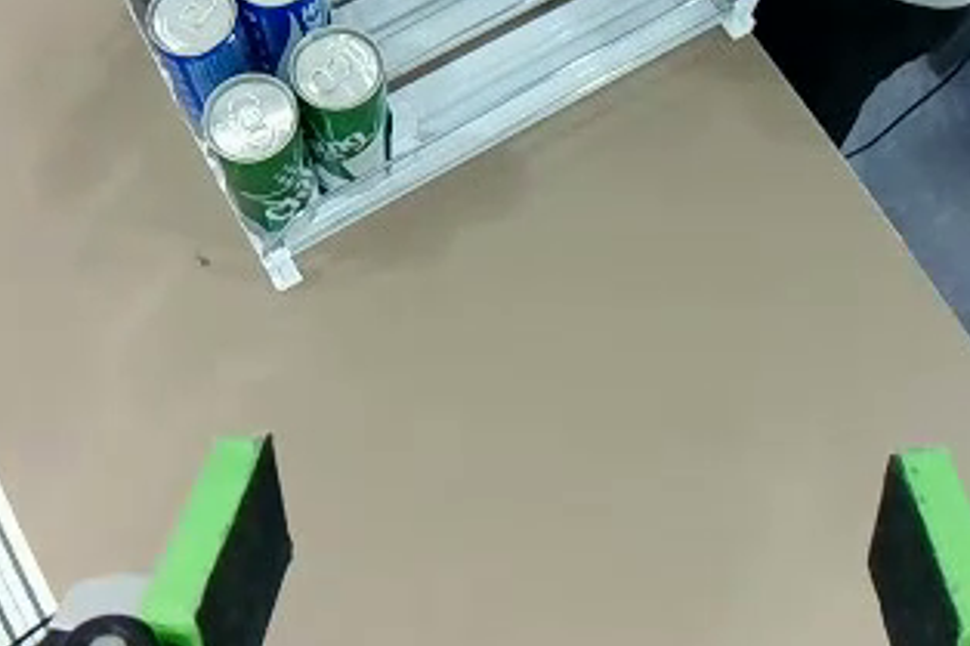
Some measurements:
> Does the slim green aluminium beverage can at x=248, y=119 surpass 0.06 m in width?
no
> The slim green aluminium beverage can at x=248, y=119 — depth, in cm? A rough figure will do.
58 cm
